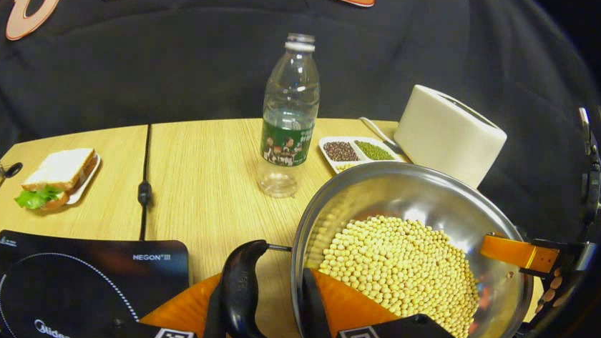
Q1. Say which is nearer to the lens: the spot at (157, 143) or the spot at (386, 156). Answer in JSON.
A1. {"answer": "spot at (157, 143)"}

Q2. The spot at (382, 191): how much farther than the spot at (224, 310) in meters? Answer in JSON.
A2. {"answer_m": 0.137}

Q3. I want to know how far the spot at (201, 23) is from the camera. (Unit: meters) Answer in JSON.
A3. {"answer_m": 0.350}

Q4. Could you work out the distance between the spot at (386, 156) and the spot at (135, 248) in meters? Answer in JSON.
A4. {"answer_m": 0.412}

